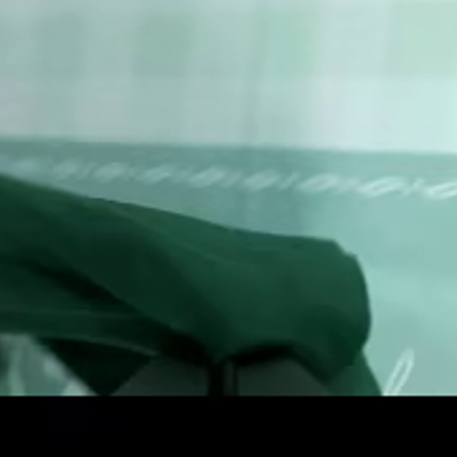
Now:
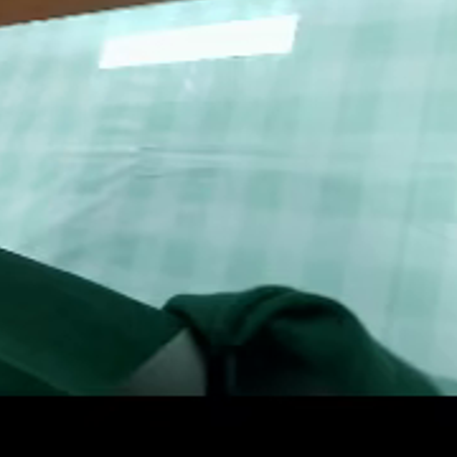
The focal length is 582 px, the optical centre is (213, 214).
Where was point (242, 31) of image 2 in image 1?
out of view
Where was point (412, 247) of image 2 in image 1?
[276, 6]
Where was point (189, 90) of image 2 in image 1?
out of view
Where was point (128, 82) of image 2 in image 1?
out of view
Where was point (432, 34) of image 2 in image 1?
out of view
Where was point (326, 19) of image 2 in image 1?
out of view
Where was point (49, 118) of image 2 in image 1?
out of view
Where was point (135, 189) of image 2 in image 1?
out of view
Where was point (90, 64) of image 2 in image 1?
out of view
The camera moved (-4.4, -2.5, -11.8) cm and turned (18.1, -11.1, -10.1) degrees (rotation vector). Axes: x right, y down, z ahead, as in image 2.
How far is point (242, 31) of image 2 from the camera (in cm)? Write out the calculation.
Same point in image 1: out of view, so can't triangulate
Depth ≈ 64.5 cm
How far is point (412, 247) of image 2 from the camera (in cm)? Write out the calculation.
Same point in image 1: (276, 6)
Lens distortion: small
Corrected for the turn = (276, 6) rotated by (-18.1, 11.1, 10.1) degrees = (407, 217)
Parallax in y = 217 - 247 = -30 px
Pixels from centre = 217 - 214 = 3 px
Depth = (focal length · move down - pixels from centre · move ahead) / parallax = (582 · (-2.5) - 3 · (-11.8)) / (-30) = (-1455 - (-35.4)) / (-30) = -1419.6 / (-30) = 47.3 cm
